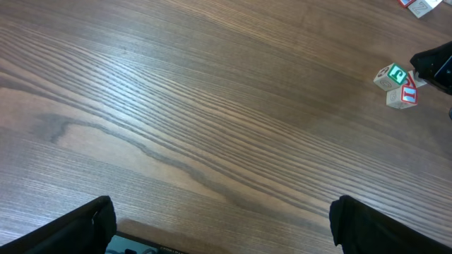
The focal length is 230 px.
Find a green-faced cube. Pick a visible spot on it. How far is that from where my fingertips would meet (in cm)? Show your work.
Where the fingertips would meet: at (224, 208), depth ≈ 9.5 cm
Green-faced cube: at (390, 80), depth ≈ 37.0 cm
Ahead = object depth - fingertip depth = 37.0 - 9.5 = 27.5 cm
Right of the fingertips ≈ 26.7 cm
Down from the fingertips ≈ -11.1 cm
Distance = √(ahead² + right² + down²) = √(27.5² + 26.7² + (-11.1)²) = 39.9 cm
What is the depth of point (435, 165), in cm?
37.7
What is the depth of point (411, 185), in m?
0.367
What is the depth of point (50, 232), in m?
0.064
